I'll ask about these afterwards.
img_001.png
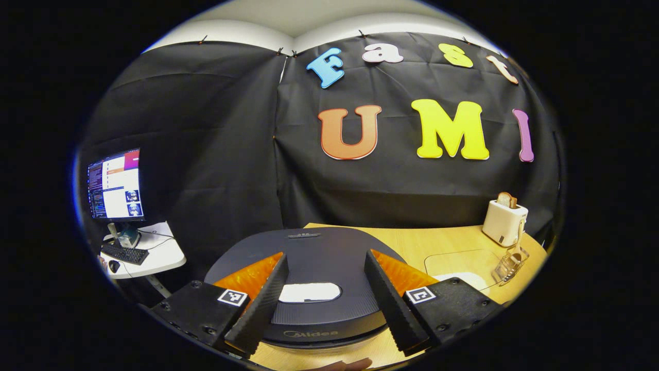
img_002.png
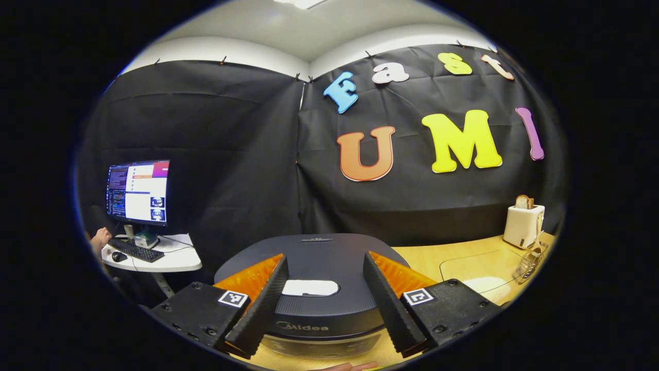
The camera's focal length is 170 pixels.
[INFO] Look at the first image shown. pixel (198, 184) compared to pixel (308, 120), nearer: pixel (198, 184)
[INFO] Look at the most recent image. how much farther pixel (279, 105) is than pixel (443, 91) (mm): 456
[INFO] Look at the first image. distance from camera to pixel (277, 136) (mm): 870
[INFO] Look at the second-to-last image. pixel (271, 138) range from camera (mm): 876
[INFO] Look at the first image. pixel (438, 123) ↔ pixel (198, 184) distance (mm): 1120
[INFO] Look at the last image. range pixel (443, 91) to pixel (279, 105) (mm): 995
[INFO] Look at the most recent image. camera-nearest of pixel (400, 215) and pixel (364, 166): pixel (400, 215)
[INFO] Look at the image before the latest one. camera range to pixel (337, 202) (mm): 770
